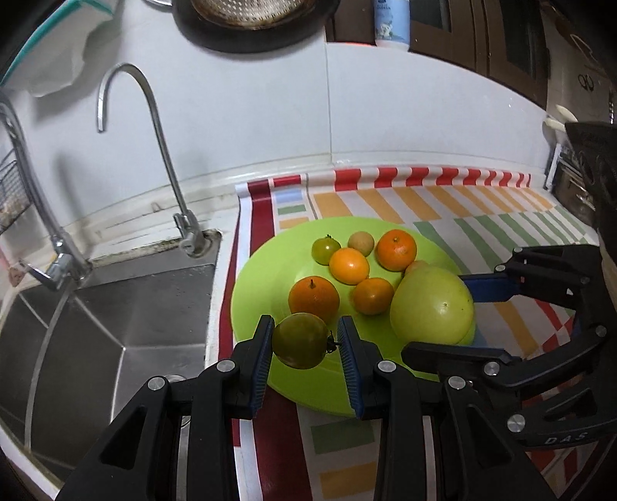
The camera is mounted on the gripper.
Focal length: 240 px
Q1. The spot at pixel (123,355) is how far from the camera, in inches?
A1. 15.1in

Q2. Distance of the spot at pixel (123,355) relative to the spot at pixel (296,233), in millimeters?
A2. 478mm

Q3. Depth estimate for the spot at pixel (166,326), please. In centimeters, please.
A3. 36.3cm

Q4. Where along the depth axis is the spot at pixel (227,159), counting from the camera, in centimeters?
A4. 33.0cm

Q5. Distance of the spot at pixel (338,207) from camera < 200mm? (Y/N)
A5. N

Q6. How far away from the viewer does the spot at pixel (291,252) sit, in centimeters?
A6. 24.9cm

